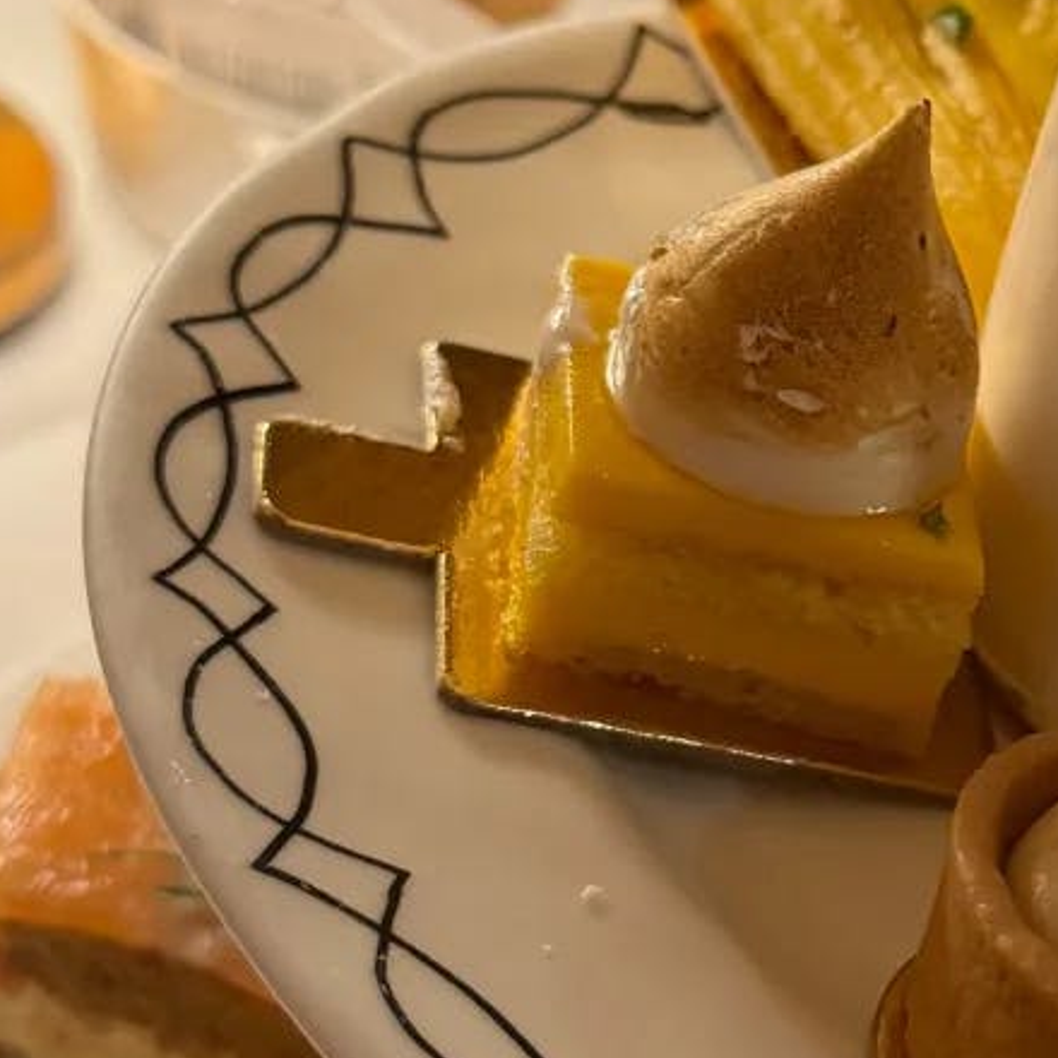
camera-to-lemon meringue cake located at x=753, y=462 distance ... 33.9 cm
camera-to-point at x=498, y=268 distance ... 40.1 cm
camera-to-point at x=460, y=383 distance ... 37.7 cm
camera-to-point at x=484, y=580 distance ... 35.5 cm
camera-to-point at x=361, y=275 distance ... 38.8 cm
